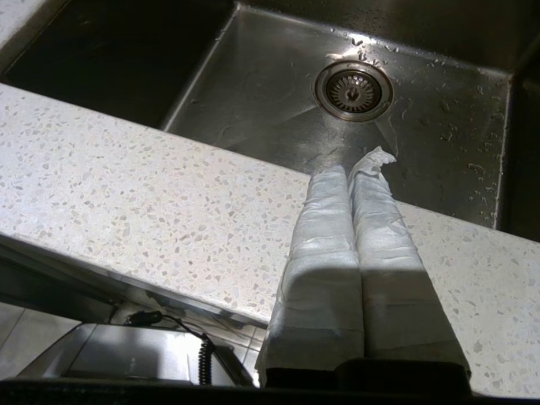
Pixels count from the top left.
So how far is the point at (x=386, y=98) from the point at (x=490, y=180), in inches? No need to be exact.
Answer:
about 8in
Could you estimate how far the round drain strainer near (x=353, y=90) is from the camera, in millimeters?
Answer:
about 589mm
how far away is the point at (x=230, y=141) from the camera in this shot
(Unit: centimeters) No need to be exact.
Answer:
about 56cm
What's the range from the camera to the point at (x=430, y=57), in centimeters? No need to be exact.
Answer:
about 61cm
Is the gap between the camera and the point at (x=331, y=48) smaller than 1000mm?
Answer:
yep
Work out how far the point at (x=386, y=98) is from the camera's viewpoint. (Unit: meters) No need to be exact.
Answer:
about 0.58m
